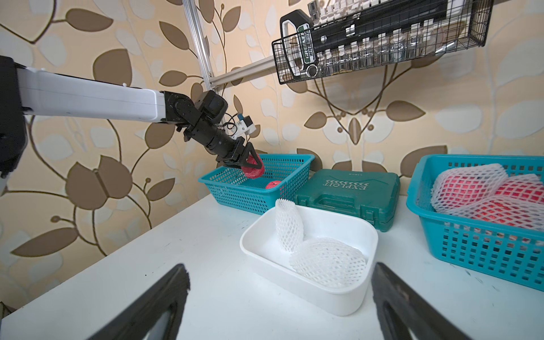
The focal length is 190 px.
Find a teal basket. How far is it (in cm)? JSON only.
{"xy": [237, 191], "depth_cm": 57.5}
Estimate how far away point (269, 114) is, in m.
0.737
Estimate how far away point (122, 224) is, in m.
0.639
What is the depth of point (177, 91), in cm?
75.8
